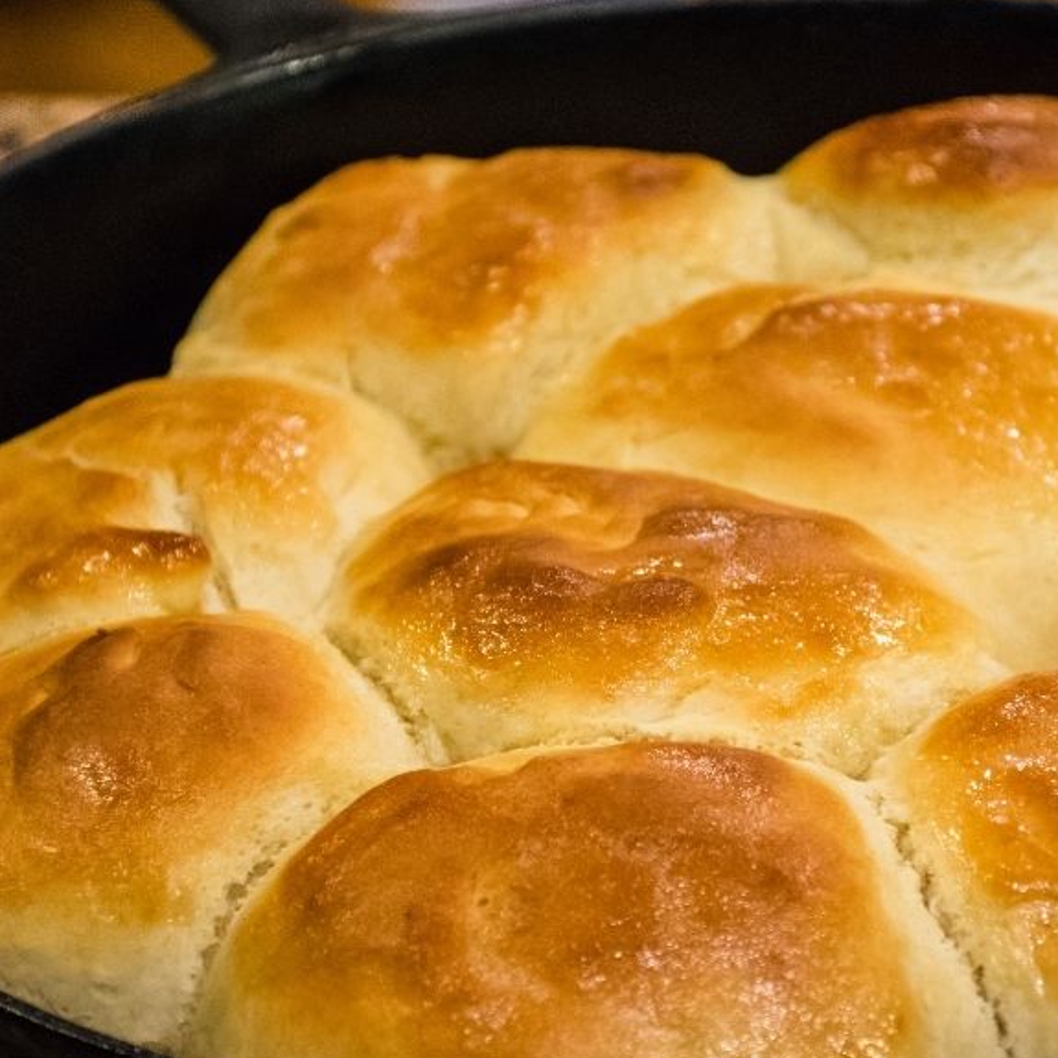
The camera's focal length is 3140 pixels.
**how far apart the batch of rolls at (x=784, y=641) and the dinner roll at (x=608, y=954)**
6.2 centimetres

